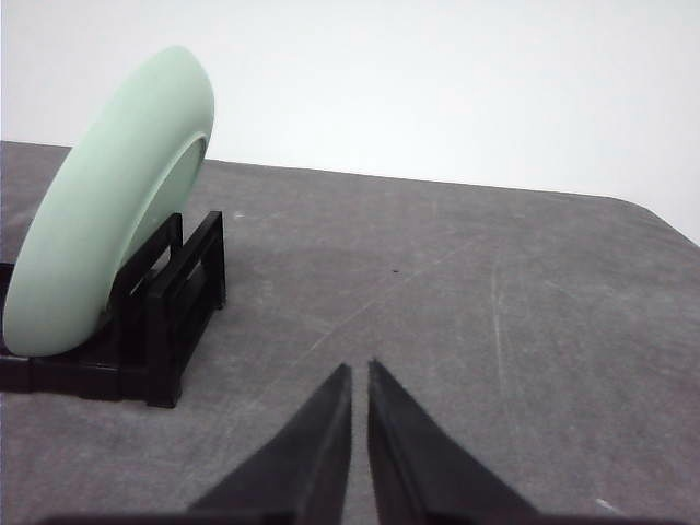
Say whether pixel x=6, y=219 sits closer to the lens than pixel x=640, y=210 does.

Yes.

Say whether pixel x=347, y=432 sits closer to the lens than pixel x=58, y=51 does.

Yes.

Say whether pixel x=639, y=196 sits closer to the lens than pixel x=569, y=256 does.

No.

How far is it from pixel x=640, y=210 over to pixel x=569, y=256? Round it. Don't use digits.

Ten inches.

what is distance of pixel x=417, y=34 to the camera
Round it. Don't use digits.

Twenty-six inches.

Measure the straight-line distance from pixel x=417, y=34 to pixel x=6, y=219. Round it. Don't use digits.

Twenty inches.

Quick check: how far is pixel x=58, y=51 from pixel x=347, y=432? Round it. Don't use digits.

Thirty inches.

